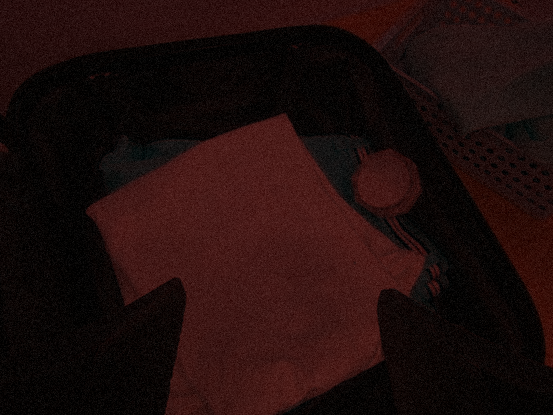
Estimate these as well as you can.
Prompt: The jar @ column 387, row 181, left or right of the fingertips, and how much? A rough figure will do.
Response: right: 10 centimetres

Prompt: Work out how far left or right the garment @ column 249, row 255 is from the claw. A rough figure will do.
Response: left: 3 centimetres

